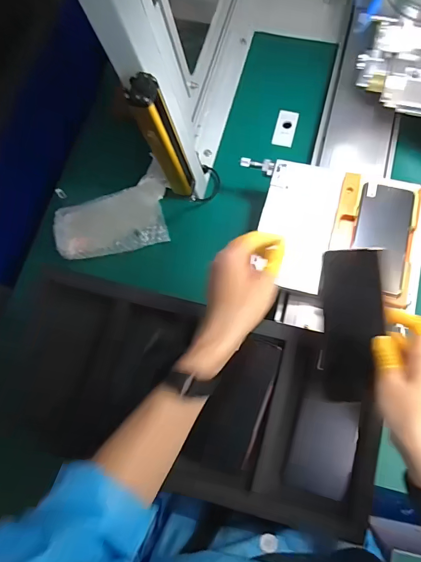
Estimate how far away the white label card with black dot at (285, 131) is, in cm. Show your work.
Edge pixels: (289, 110), (280, 146)
Real size ≈ 7.3 cm
Apparent size = sqrt((289 - 280)^2 + (146 - 110)^2) = 37 px
Focal length ≈ 370 px
Distance from the camera = focal length * real size / apparent size = 370 * 7.3 / 37 = 73.0 cm
